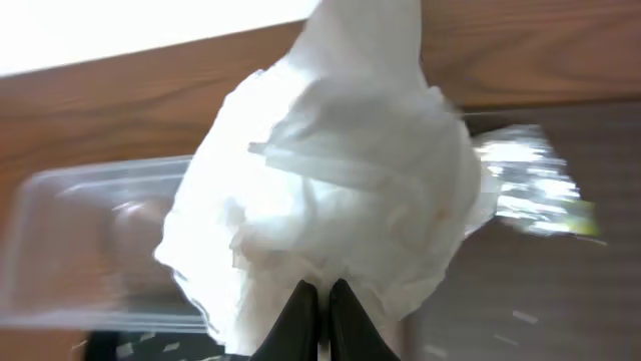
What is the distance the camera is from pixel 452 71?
34.0 cm

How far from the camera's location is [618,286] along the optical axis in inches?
10.20

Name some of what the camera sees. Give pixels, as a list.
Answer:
- clear tub [81,241]
- white paper napkin [331,171]

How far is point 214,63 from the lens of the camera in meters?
0.411

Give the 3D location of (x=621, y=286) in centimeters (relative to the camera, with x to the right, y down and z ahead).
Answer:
(24.0, 8.5, 25.9)

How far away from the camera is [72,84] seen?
45.8cm

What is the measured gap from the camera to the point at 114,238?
0.374 metres

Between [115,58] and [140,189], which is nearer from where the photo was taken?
[140,189]

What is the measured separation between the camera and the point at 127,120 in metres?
0.418

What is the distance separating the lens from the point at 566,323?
10.24 inches

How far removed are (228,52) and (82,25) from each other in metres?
0.185

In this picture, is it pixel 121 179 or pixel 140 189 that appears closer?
pixel 121 179

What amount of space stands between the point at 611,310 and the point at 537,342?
0.062m

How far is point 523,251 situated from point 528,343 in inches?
2.91

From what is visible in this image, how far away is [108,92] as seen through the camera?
43.9 centimetres

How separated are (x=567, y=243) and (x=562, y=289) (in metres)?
0.039

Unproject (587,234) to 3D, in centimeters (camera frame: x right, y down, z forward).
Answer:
(22.4, 4.5, 27.3)

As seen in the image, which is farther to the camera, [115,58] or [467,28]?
[115,58]
